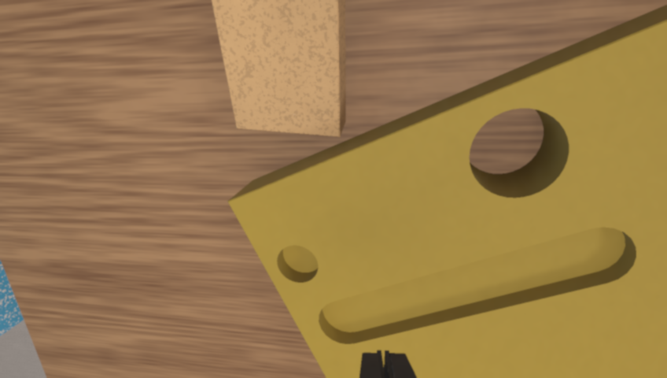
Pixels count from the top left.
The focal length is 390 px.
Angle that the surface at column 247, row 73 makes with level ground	17 degrees
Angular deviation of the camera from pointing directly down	23 degrees
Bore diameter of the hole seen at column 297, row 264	0.021m
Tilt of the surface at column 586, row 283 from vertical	1 degree
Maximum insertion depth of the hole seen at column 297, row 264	0.009m
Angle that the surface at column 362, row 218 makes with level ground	0 degrees
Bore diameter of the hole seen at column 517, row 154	0.036m
